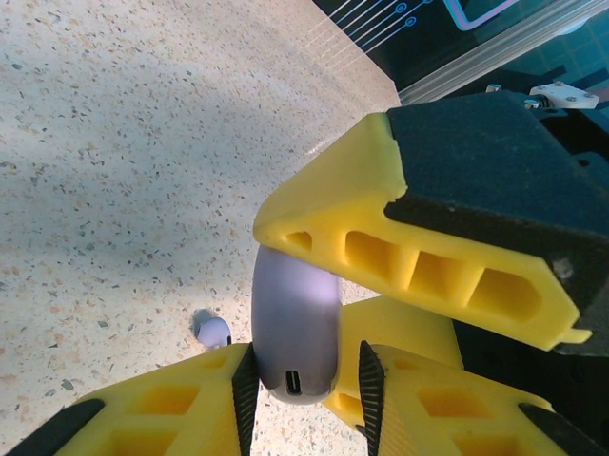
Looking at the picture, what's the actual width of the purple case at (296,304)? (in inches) 0.8 in.
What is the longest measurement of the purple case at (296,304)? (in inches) 1.3 in.
